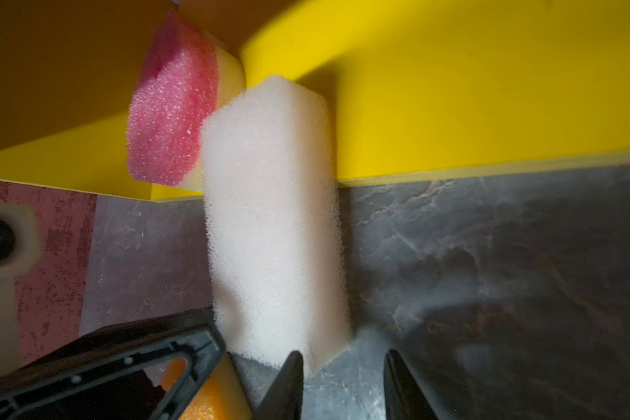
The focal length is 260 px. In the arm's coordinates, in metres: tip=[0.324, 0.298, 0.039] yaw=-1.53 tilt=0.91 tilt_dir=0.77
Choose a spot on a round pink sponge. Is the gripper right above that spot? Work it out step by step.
Round pink sponge: at (173, 103)
Spot straight below the gripper: (372, 349)
Offset right in the picture ≈ -0.094 m
Offset up in the picture ≈ 0.118 m
Picture right, in the arm's axes = (cos(yaw), sin(yaw)) = (cos(-1.53), sin(-1.53)) = (0.041, -0.999)
Picture up, in the arm's axes = (-sin(yaw), cos(yaw)) = (0.999, 0.041)
Move = offset right × picture right + offset up × picture up = -0.094 × (0.041, -0.999) + 0.118 × (0.999, 0.041) = (0.114, 0.099) m
Target = tip + move = (0.324, 0.298) + (0.114, 0.099) = (0.438, 0.397) m
Length of the move = √(0.114² + 0.099²) = 0.151 m
Lined up (within 0.02 m)? 0.151 ≥ 0.02, so no
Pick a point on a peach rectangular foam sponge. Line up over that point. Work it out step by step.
Peach rectangular foam sponge: at (271, 205)
Spot straight below the gripper: (372, 349)
Offset right in the picture ≈ -0.027 m
Offset up in the picture ≈ 0.057 m
Picture right, in the arm's axes = (cos(yaw), sin(yaw)) = (cos(-1.53), sin(-1.53)) = (0.041, -0.999)
Picture up, in the arm's axes = (-sin(yaw), cos(yaw)) = (0.999, 0.041)
Move = offset right × picture right + offset up × picture up = -0.027 × (0.041, -0.999) + 0.057 × (0.999, 0.041) = (0.056, 0.029) m
Target = tip + move = (0.324, 0.298) + (0.056, 0.029) = (0.380, 0.327) m
Length of the move = √(0.056² + 0.029²) = 0.063 m
Already lined up (within 0.02 m)? 0.063 ≥ 0.02, so no
